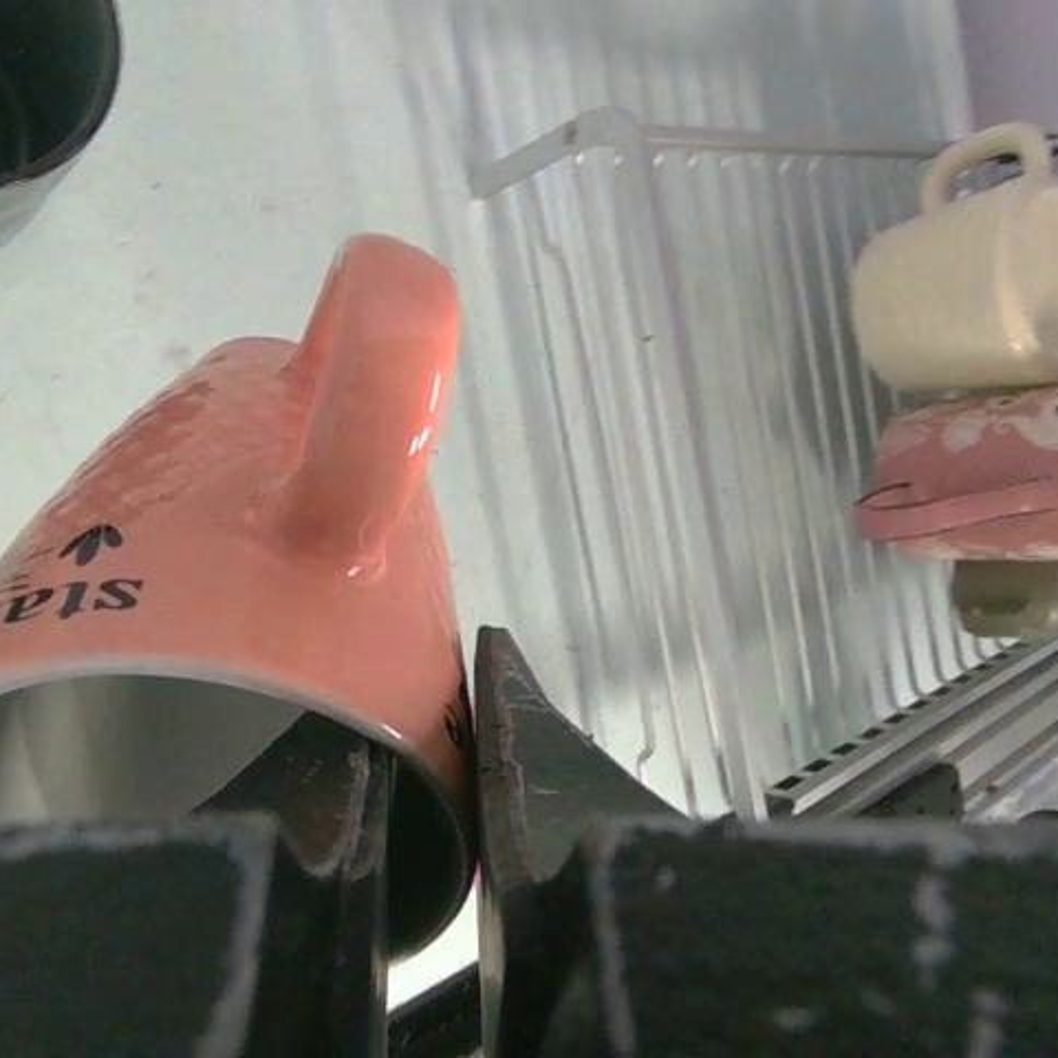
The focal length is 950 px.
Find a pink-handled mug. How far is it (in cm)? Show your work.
Location: (1010, 474)
Endpoints: (1005, 395), (1032, 558)
Size in pixels = √((1032 − 1005)² + (558 − 395)²) = 165 px
Physical size ≈ 7.9 cm
Distance = focal length × physical size ÷ size in pixels = 950 × 7.9 ÷ 165 = 45.5 cm
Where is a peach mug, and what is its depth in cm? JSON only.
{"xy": [212, 596], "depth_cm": 9.5}
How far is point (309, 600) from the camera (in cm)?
9.8
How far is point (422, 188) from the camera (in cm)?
39.9
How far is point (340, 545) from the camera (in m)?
0.101
